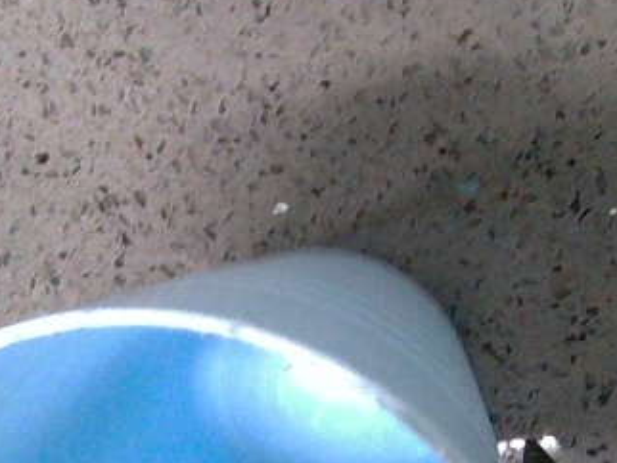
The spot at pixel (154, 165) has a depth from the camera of 16cm.
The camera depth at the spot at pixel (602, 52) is 13cm.
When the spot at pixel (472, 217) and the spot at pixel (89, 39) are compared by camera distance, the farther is the spot at pixel (89, 39).
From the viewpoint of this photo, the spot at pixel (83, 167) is 17cm away.
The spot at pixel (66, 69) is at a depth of 17cm.
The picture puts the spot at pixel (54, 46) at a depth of 17cm.
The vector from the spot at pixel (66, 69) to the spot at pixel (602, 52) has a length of 11cm.
